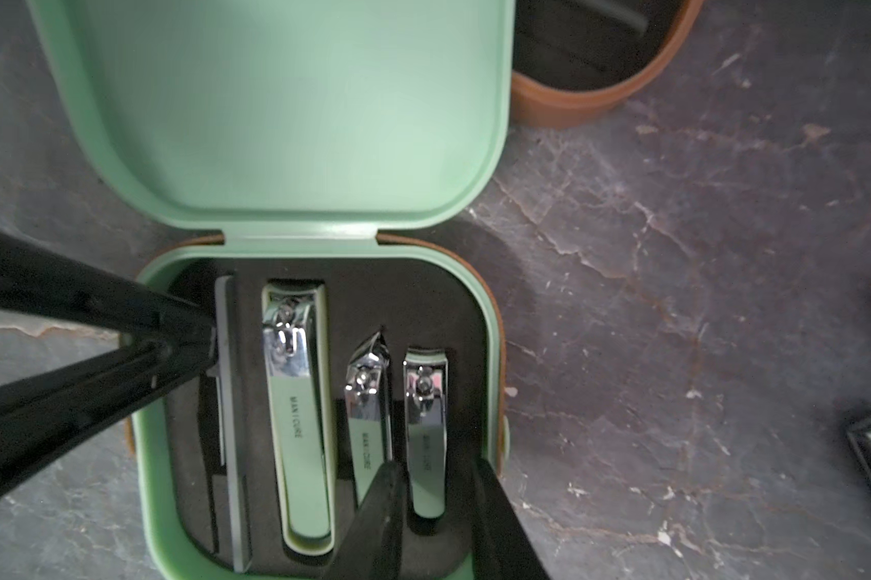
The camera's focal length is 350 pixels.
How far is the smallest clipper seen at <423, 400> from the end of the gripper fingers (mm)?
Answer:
23 mm
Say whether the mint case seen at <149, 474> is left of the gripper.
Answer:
Yes
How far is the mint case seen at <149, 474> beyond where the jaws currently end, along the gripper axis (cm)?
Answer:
1.1 cm
